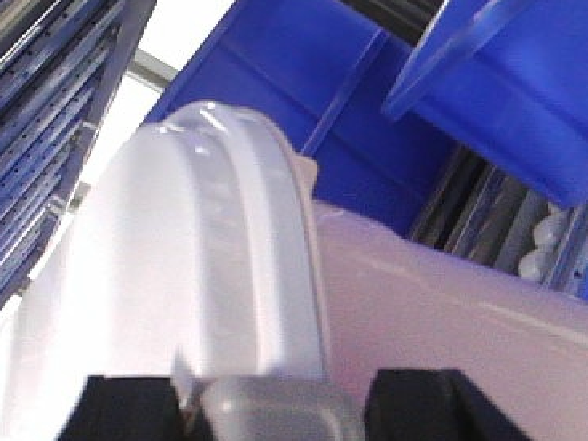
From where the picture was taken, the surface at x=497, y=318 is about 17.5 centimeters away.
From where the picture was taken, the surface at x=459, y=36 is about 51.1 centimeters away.
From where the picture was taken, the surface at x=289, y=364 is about 10.4 centimeters away.
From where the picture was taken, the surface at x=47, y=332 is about 17.6 centimeters away.
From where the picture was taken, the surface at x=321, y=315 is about 11.2 centimeters away.
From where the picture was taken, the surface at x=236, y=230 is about 12.4 centimeters away.
